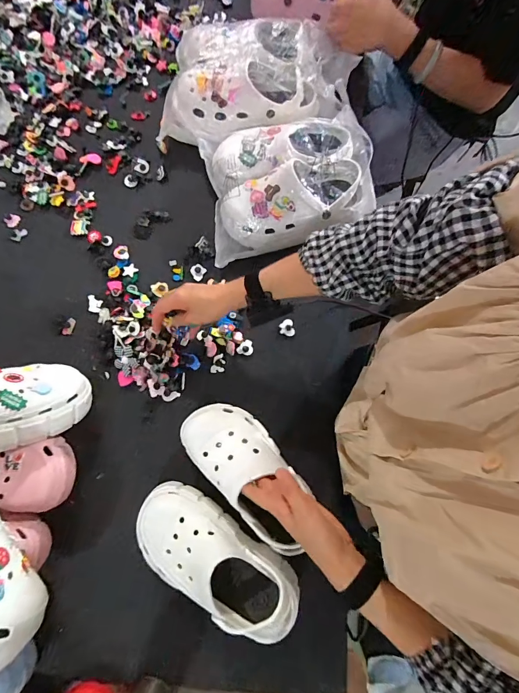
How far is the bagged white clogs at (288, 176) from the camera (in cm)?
62.0
